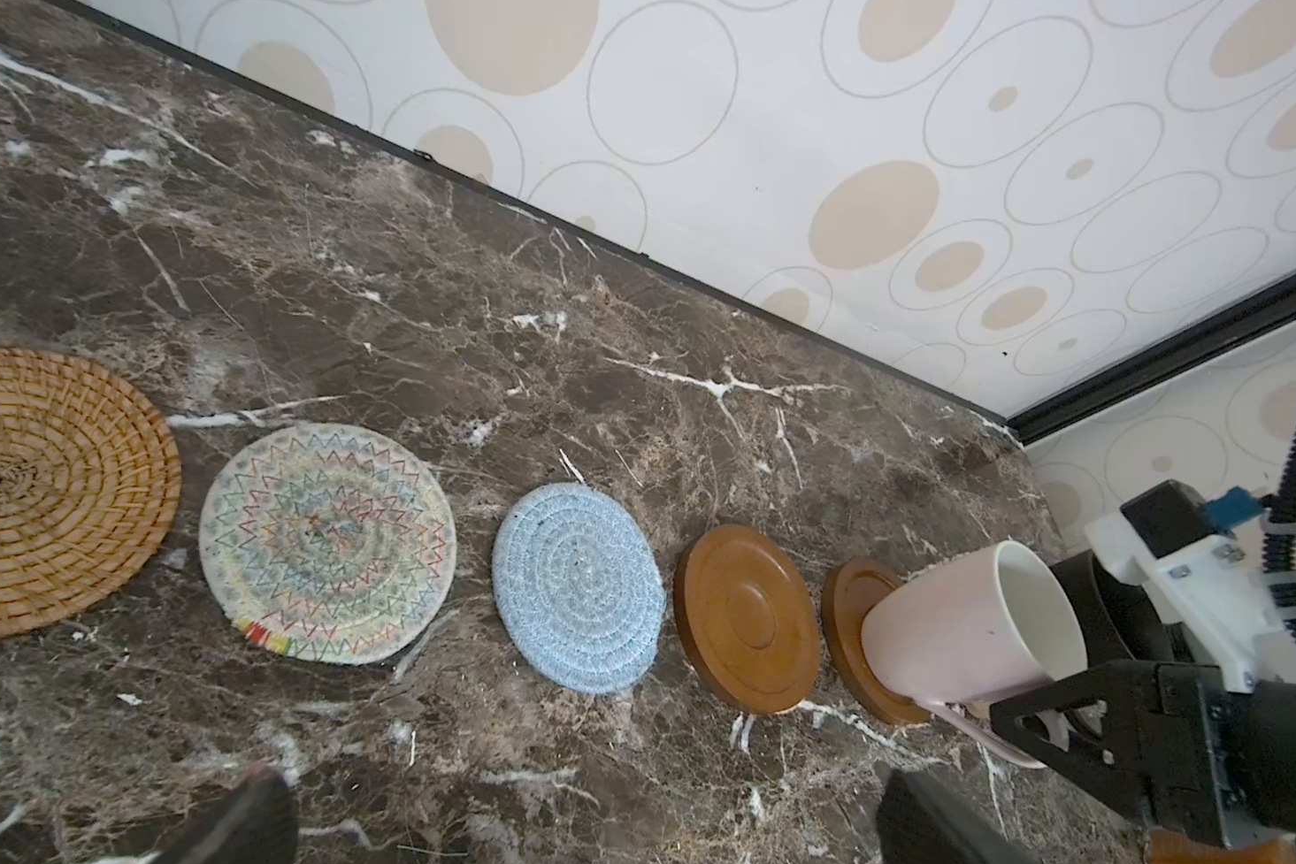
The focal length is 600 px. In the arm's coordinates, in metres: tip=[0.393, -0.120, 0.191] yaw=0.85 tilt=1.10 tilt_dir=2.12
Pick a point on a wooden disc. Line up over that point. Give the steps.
Wooden disc: at (744, 618)
Spot straight below the gripper: (347, 848)
Gap right in the image ~ 0.211 m
Gap up in the image ~ 0.115 m
Image right, in the arm's axes = (cos(yaw), sin(yaw)) = (cos(0.85), sin(0.85)) = (0.660, 0.751)
Image up, in the arm's axes = (-sin(yaw), cos(yaw)) = (-0.751, 0.660)
Move = gap right * image right + gap up * image up = 0.211 * (0.660, 0.751) + 0.115 * (-0.751, 0.660) = (0.053, 0.234) m
New position = tip + move = (0.393, -0.120) + (0.053, 0.234) = (0.446, 0.114) m
Distance to move = sqrt(0.053**2 + 0.234**2) = 0.240 m
Lined up before moving (within 0.02 m)? 0.240 >= 0.02, so no
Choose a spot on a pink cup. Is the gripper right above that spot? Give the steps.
Pink cup: at (961, 640)
Spot straight below the gripper: (347, 848)
Gap right in the image ~ 0.307 m
Gap up in the image ~ 0.097 m
Image right, in the arm's axes = (cos(yaw), sin(yaw)) = (cos(0.85), sin(0.85)) = (0.660, 0.751)
Image up, in the arm's axes = (-sin(yaw), cos(yaw)) = (-0.751, 0.660)
Move = gap right * image right + gap up * image up = 0.307 * (0.660, 0.751) + 0.097 * (-0.751, 0.660) = (0.130, 0.295) m
New position = tip + move = (0.393, -0.120) + (0.130, 0.295) = (0.523, 0.175) m
Distance to move = sqrt(0.130**2 + 0.295**2) = 0.322 m
Lined up (within 0.02 m)? 0.322 >= 0.02, so no
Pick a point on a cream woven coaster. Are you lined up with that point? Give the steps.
Cream woven coaster: at (328, 543)
Spot straight below the gripper: (347, 848)
Gap right in the image ~ -0.031 m
Gap up in the image ~ 0.108 m
Image right, in the arm's axes = (cos(yaw), sin(yaw)) = (cos(0.85), sin(0.85)) = (0.660, 0.751)
Image up, in the arm's axes = (-sin(yaw), cos(yaw)) = (-0.751, 0.660)
Move = gap right * image right + gap up * image up = -0.031 * (0.660, 0.751) + 0.108 * (-0.751, 0.660) = (-0.102, 0.048) m
New position = tip + move = (0.393, -0.120) + (-0.102, 0.048) = (0.291, -0.072) m
Distance to move = sqrt((-0.102)**2 + 0.048**2) = 0.113 m
Lined up (within 0.02 m)? 0.113 >= 0.02, so no
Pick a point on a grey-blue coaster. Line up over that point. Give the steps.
Grey-blue coaster: at (580, 587)
Spot straight below the gripper: (347, 848)
Gap right in the image ~ 0.096 m
Gap up in the image ~ 0.112 m
Image right, in the arm's axes = (cos(yaw), sin(yaw)) = (cos(0.85), sin(0.85)) = (0.660, 0.751)
Image up, in the arm's axes = (-sin(yaw), cos(yaw)) = (-0.751, 0.660)
Move = gap right * image right + gap up * image up = 0.096 * (0.660, 0.751) + 0.112 * (-0.751, 0.660) = (-0.021, 0.146) m
New position = tip + move = (0.393, -0.120) + (-0.021, 0.146) = (0.372, 0.026) m
Distance to move = sqrt((-0.021)**2 + 0.146**2) = 0.148 m
Lined up before moving (within 0.02 m)? 0.148 >= 0.02, so no
